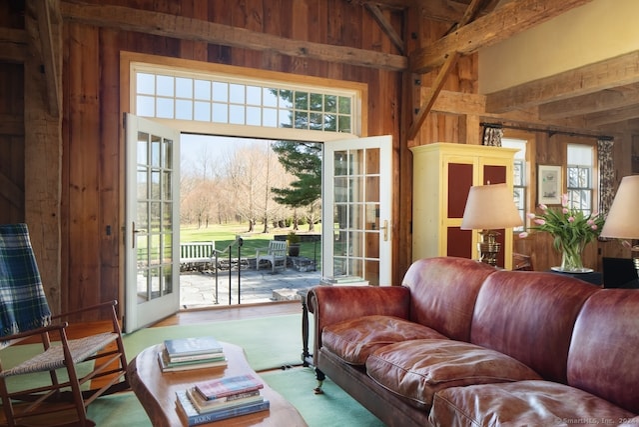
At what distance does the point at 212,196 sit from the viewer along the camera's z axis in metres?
11.8

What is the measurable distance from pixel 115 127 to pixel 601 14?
5.14 meters

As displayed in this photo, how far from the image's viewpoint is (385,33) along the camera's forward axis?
5.68 meters

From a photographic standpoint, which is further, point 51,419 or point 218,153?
point 218,153

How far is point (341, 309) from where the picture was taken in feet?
8.86

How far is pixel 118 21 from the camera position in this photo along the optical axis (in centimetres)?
425

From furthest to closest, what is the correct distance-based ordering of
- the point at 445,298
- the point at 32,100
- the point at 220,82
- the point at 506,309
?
the point at 220,82 → the point at 32,100 → the point at 445,298 → the point at 506,309

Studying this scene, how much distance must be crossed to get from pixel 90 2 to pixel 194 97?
4.18 ft

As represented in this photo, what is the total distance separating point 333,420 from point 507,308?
1070mm

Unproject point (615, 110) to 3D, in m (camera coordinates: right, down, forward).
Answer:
(4.77, -1.66, 7.13)

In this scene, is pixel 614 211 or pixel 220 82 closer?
pixel 614 211

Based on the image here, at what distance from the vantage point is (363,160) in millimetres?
5383

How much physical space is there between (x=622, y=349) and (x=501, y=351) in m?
0.60

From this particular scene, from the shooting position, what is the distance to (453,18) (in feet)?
19.6

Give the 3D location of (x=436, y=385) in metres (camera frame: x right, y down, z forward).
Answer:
(0.44, 0.65, 1.68)

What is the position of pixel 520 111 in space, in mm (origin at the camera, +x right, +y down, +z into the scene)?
(3051, -1545, 6715)

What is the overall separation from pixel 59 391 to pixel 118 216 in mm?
2127

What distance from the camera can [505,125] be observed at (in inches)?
269

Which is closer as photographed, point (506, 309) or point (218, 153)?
point (506, 309)

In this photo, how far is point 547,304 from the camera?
6.39 ft

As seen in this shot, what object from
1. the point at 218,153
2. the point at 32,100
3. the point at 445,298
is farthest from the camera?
the point at 218,153

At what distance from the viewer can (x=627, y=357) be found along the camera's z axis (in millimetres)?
1547

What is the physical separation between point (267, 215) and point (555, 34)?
863cm
